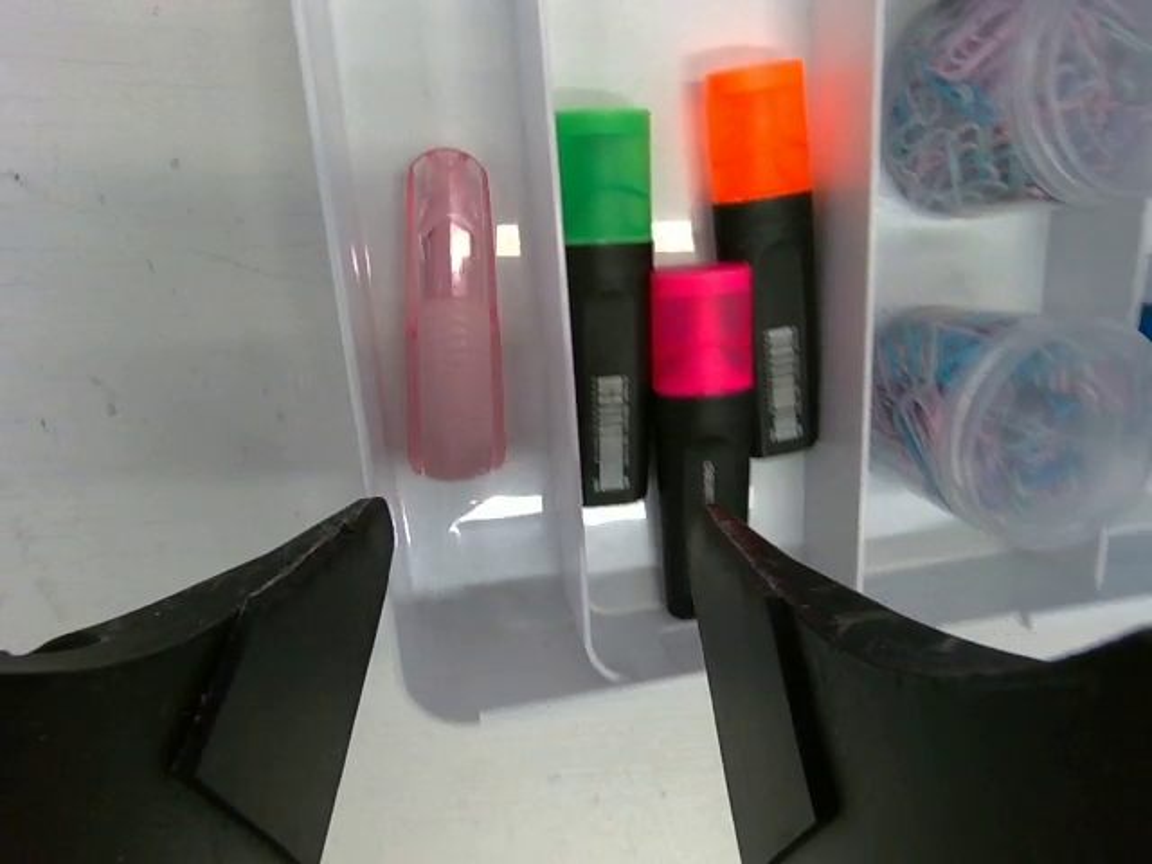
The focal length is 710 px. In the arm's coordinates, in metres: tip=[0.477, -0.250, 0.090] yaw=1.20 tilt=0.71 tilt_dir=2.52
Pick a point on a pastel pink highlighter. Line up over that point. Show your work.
Pastel pink highlighter: at (454, 323)
Spot straight below the gripper: (507, 463)
Error right in the picture: about -0.014 m
Error up in the picture: about 0.040 m
Picture right, in the arm's axes = (cos(yaw), sin(yaw)) = (cos(1.20), sin(1.20)) = (0.362, 0.932)
Picture up, in the arm's axes = (-sin(yaw), cos(yaw)) = (-0.932, 0.362)
Move = error right * picture right + error up * picture up = -0.014 * (0.362, 0.932) + 0.040 * (-0.932, 0.362) = (-0.042, 0.001) m
Target = tip + move = (0.477, -0.250) + (-0.042, 0.001) = (0.435, -0.249) m
Length of the move = sqrt((-0.042)^2 + 0.001^2) = 0.042 m
Lined up before the move (within 0.02 m)? 0.042 >= 0.02, so no
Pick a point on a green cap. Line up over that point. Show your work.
Green cap: at (605, 143)
Spot straight below the gripper: (507, 463)
Error right in the picture: about 0.023 m
Error up in the picture: about 0.083 m
Picture right, in the arm's axes = (cos(yaw), sin(yaw)) = (cos(1.20), sin(1.20)) = (0.362, 0.932)
Picture up, in the arm's axes = (-sin(yaw), cos(yaw)) = (-0.932, 0.362)
Move = error right * picture right + error up * picture up = 0.023 * (0.362, 0.932) + 0.083 * (-0.932, 0.362) = (-0.069, 0.051) m
Target = tip + move = (0.477, -0.250) + (-0.069, 0.051) = (0.408, -0.199) m
Length of the move = sqrt((-0.069)^2 + 0.051^2) = 0.086 m
Lined up before the move (within 0.02 m)? 0.086 >= 0.02, so no
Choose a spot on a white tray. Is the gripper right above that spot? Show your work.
White tray: at (526, 598)
Spot straight below the gripper: (507, 463)
Error right in the picture: about 0.006 m
Error up in the picture: about -0.045 m
Picture right, in the arm's axes = (cos(yaw), sin(yaw)) = (cos(1.20), sin(1.20)) = (0.362, 0.932)
Picture up, in the arm's axes = (-sin(yaw), cos(yaw)) = (-0.932, 0.362)
Move = error right * picture right + error up * picture up = 0.006 * (0.362, 0.932) + (-0.045) * (-0.932, 0.362) = (0.044, -0.011) m
Target = tip + move = (0.477, -0.250) + (0.044, -0.011) = (0.521, -0.261) m
Length of the move = sqrt(0.044^2 + (-0.011)^2) = 0.045 m
Lined up (within 0.02 m)? 0.045 >= 0.02, so no
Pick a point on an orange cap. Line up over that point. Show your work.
Orange cap: at (753, 103)
Spot straight below the gripper: (507, 463)
Error right in the picture: about 0.061 m
Error up in the picture: about 0.094 m
Picture right, in the arm's axes = (cos(yaw), sin(yaw)) = (cos(1.20), sin(1.20)) = (0.362, 0.932)
Picture up, in the arm's axes = (-sin(yaw), cos(yaw)) = (-0.932, 0.362)
Move = error right * picture right + error up * picture up = 0.061 * (0.362, 0.932) + 0.094 * (-0.932, 0.362) = (-0.066, 0.091) m
Target = tip + move = (0.477, -0.250) + (-0.066, 0.091) = (0.411, -0.159) m
Length of the move = sqrt((-0.066)^2 + 0.091^2) = 0.112 m
Lined up before the move (within 0.02 m)? 0.112 >= 0.02, so no
